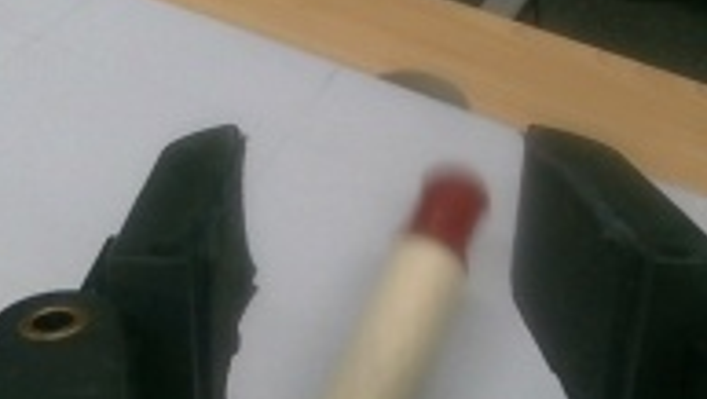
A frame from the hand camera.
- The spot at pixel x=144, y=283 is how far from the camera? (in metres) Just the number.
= 0.071
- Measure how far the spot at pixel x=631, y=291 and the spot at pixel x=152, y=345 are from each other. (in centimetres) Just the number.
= 4.4
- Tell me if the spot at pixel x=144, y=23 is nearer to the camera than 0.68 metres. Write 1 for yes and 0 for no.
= 1
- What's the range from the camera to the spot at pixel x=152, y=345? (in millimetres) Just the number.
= 73
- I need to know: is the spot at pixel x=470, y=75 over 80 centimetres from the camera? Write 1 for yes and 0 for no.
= 0
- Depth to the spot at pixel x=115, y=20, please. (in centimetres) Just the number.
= 34.1
